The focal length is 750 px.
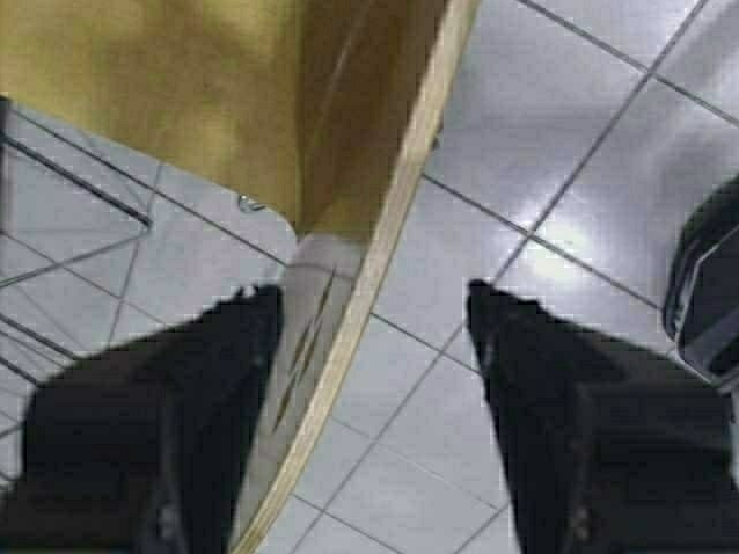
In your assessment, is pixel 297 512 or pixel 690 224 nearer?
pixel 690 224

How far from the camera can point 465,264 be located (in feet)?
3.872

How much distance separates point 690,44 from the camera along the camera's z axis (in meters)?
0.898

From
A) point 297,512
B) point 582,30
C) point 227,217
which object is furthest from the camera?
point 297,512

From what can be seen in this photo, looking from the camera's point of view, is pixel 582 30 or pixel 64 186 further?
pixel 64 186

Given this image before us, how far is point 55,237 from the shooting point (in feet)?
4.542

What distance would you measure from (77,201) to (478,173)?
2.318 feet

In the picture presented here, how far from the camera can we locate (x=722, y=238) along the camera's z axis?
3.307ft

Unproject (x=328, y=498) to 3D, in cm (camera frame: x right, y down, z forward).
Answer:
(-8.8, 47.6, 162.5)

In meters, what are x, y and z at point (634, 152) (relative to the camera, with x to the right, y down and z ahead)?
(0.358, -0.169, 0.999)

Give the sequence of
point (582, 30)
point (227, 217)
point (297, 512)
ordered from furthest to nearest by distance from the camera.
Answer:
point (297, 512), point (227, 217), point (582, 30)

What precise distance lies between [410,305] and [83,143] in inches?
23.60

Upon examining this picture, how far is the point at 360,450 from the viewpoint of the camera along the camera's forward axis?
1509mm

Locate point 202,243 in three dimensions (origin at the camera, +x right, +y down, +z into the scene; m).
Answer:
(-0.286, -0.057, 1.300)

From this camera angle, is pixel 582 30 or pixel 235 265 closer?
pixel 582 30

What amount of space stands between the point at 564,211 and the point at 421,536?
852 millimetres

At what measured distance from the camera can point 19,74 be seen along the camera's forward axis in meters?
0.649

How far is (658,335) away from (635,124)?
35.6 centimetres

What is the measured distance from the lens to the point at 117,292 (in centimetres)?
142.3

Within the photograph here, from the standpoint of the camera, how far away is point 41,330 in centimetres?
154.6

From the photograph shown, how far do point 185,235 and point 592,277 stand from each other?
0.677 metres

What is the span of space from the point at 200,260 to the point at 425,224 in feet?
1.370

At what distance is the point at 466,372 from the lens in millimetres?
1318
